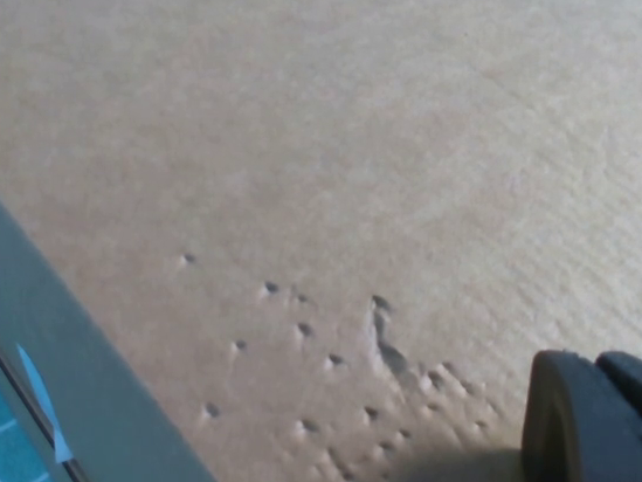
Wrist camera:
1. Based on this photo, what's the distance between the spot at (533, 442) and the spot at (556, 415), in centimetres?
1.4 cm
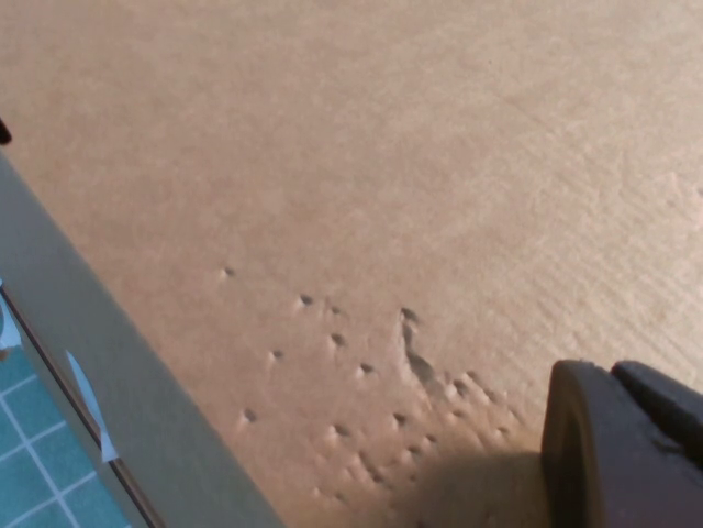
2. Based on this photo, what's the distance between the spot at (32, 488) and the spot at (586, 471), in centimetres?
34.3 cm
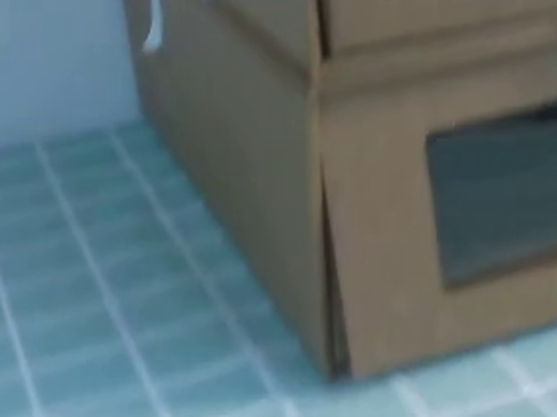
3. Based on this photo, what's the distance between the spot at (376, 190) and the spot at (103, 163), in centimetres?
25.5 cm
